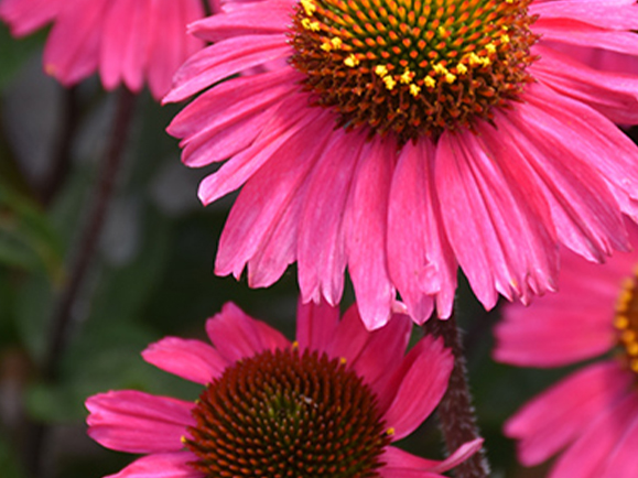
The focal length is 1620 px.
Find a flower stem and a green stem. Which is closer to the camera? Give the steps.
Flower stem: at (82, 262), depth ≈ 33.9 cm
Green stem: at (467, 432), depth ≈ 22.8 cm
Comparison: 22.8 < 33.9
Answer: green stem
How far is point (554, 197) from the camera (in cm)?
21.8
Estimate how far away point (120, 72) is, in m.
0.29
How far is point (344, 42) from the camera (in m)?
0.22
